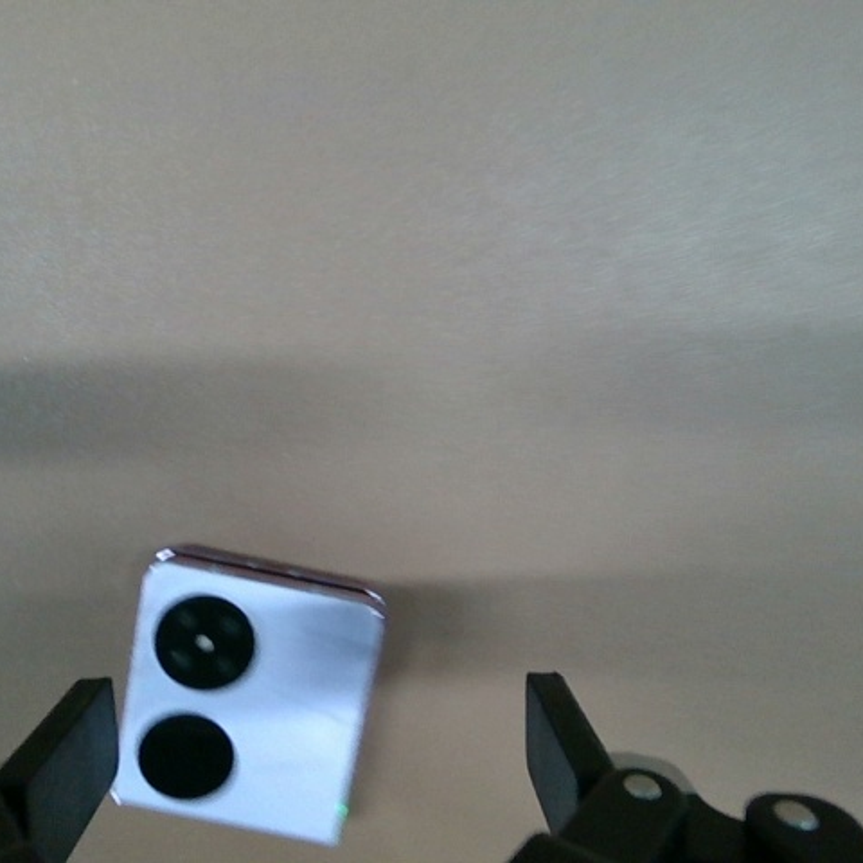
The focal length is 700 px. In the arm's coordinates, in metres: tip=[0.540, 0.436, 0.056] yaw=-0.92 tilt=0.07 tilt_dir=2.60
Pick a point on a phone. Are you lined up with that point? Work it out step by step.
Phone: pixel (252, 651)
Spot straight below the gripper: (338, 619)
Offset right in the picture ~ -0.026 m
Offset up in the picture ~ -0.010 m
Picture right, in the arm's axes = (cos(yaw), sin(yaw)) = (cos(-0.92), sin(-0.92)) = (0.606, -0.796)
Picture up, in the arm's axes = (-sin(yaw), cos(yaw)) = (0.796, 0.606)
Move = offset right * picture right + offset up * picture up = -0.026 * (0.606, -0.796) + (-0.010) * (0.796, 0.606) = (-0.024, 0.015) m
Target = tip + move = (0.540, 0.436) + (-0.024, 0.015) = (0.516, 0.451) m
Length of the move = sqrt((-0.024)**2 + 0.015**2) = 0.028 m
Lined up (within 0.02 m)? 0.028 >= 0.02, so no
